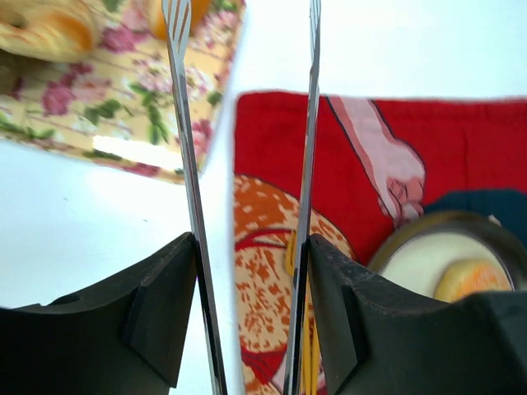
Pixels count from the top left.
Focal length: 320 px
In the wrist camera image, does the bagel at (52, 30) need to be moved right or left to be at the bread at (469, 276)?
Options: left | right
right
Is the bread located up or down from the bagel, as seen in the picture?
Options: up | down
down
